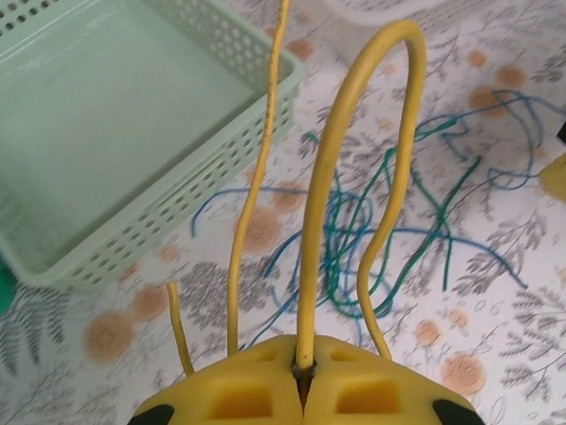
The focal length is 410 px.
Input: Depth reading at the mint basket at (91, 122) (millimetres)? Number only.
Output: 417
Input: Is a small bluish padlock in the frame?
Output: no
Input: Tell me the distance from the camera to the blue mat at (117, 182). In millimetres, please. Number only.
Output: no blue mat in view
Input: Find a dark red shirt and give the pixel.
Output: can't see any dark red shirt
